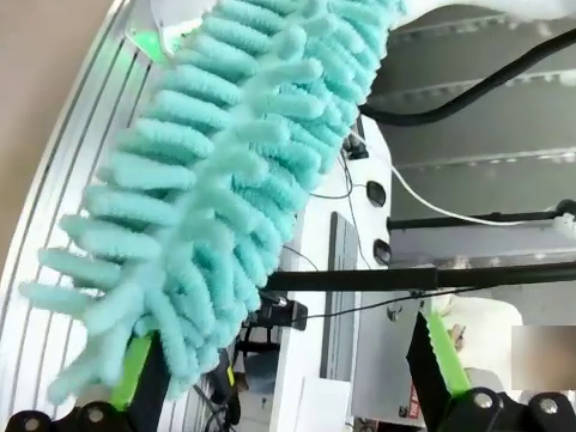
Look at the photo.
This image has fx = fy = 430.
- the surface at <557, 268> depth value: 35.1 cm
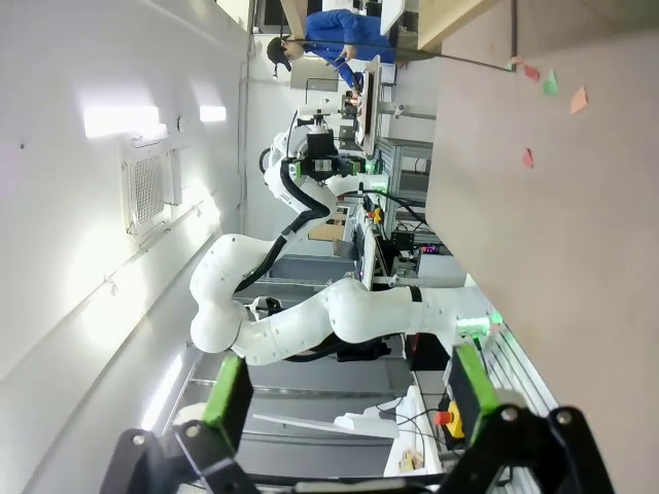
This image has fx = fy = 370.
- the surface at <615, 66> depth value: 26.2 cm
